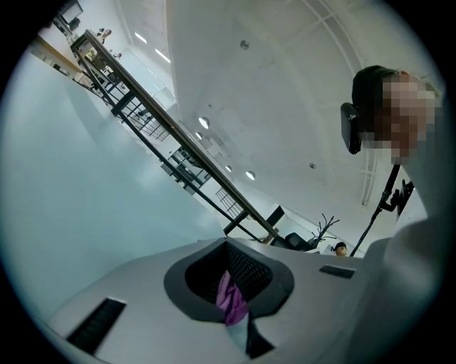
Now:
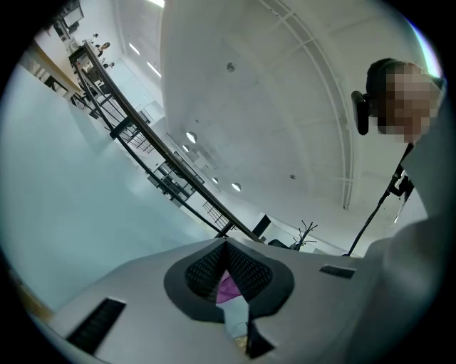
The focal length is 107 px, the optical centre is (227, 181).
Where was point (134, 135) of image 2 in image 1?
[146, 123]
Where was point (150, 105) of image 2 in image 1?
[161, 92]
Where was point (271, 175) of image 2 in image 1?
[288, 163]
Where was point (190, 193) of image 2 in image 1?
[204, 180]
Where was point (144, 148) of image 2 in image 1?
[157, 136]
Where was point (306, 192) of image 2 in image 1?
[324, 184]
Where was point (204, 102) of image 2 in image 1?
[217, 86]
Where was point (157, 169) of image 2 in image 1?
[171, 157]
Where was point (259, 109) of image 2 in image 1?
[277, 90]
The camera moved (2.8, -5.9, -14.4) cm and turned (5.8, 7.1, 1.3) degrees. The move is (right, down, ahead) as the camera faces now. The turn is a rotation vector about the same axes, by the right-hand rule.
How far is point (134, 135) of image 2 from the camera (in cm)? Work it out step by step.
Same point in image 1: (146, 123)
Lens distortion: too large to triangulate
Depth ≈ 348.3 cm
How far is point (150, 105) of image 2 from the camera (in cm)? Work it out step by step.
Same point in image 1: (161, 92)
Lens distortion: too large to triangulate
Depth ≈ 390.5 cm
